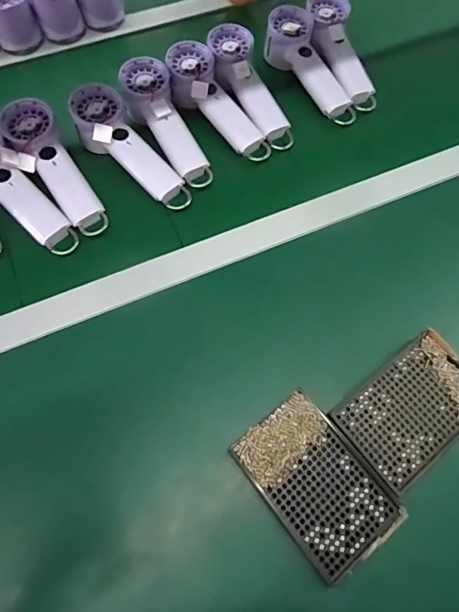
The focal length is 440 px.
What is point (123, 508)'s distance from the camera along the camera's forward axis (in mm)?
448

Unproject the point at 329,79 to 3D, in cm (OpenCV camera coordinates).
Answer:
(14.1, -31.9, 60.0)

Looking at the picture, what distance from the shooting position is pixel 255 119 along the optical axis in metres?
0.570

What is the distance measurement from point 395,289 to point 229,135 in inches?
11.58

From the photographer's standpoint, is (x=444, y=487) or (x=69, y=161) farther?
(x=444, y=487)

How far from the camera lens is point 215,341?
52.5 centimetres

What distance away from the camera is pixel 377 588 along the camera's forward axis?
0.697 metres

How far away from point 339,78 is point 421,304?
0.332 metres

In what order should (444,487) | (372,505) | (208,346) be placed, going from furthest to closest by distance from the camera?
1. (444,487)
2. (208,346)
3. (372,505)

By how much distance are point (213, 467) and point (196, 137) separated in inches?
15.67

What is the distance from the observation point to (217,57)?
22.65 inches

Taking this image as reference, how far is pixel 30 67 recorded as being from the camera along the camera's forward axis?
0.679 meters

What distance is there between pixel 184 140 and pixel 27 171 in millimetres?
197

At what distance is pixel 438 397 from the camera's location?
0.432 meters

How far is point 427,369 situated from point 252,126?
1.200ft

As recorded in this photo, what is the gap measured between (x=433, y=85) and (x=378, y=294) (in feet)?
1.173

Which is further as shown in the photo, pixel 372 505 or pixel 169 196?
pixel 169 196

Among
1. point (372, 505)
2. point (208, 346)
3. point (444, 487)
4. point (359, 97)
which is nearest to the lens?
point (372, 505)

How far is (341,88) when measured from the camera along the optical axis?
592 mm

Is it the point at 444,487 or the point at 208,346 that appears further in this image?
the point at 444,487

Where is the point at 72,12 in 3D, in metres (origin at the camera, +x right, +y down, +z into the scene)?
(-0.240, -0.449, 0.653)

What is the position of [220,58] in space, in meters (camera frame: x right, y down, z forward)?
(-0.012, -0.334, 0.576)

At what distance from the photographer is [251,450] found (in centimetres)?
40.7
